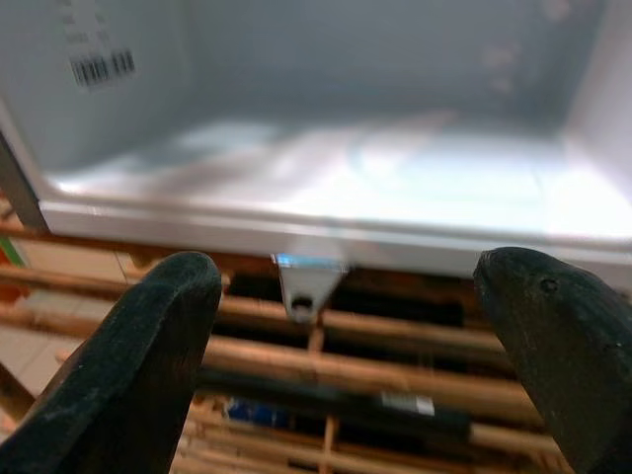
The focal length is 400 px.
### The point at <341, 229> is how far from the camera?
It's 8.9in away.

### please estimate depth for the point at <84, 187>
Looks like 10.2in.

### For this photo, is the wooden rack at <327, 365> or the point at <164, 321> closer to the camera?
That would be the point at <164, 321>.

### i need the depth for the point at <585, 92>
Around 11.4in.

